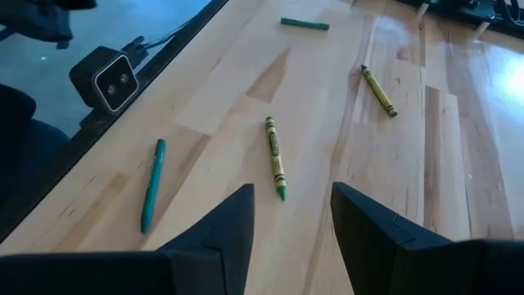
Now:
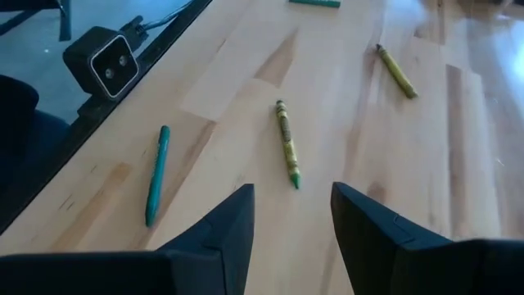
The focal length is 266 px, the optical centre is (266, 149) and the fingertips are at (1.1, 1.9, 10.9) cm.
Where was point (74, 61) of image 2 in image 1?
[79, 79]
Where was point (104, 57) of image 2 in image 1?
[107, 75]
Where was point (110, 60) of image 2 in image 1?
[113, 77]
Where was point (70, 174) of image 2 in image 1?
[70, 182]
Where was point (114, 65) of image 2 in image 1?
[116, 82]
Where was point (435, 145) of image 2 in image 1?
[413, 161]
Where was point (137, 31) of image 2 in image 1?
[138, 50]
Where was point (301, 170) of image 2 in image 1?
[287, 183]
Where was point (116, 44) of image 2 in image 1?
[119, 63]
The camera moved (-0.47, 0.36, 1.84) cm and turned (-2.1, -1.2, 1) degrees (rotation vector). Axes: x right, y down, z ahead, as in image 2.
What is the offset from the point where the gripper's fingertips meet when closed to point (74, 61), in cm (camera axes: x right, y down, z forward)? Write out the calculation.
Same point in image 1: (79, 79)
Lens distortion: small
With the camera's turn undone = (79, 79) rotated by (2.1, 1.2, -1) degrees = (84, 73)
Disparity in y = 73 - 61 = 12 px
Pixels from centre = 73 - 149 = -76 px
Depth = (focal length * move down - pixels from centre * move ahead) / disparity = (266 * 0.36 - (-76) * 1.84) / 12 = (95.76 - (-139.84)) / 12 = 235.6 / 12 = 19.6 cm
Right of the camera ~ -14.3 cm
Down from the camera ~ -6.5 cm
From the fingertips = (right, down, depth) - fingertips = (-14.3, -6.5, 19.6) - (1.1, 1.9, 10.9) = (-15.4, -8.4, 8.7) cm
Between the fingers? no
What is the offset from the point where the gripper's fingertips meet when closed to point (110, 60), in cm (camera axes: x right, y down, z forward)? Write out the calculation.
Same point in image 1: (113, 77)
Lens distortion: small, but the point shifts too little to triangulate reliably
Depth ~ 21.8 cm
Right of the camera ~ -12.9 cm
Down from the camera ~ -7.4 cm
From the fingertips = (right, down, depth) - fingertips = (-12.9, -7.4, 21.8) - (1.1, 1.9, 10.9) = (-14.0, -9.3, 10.9) cm
Between the fingers? no
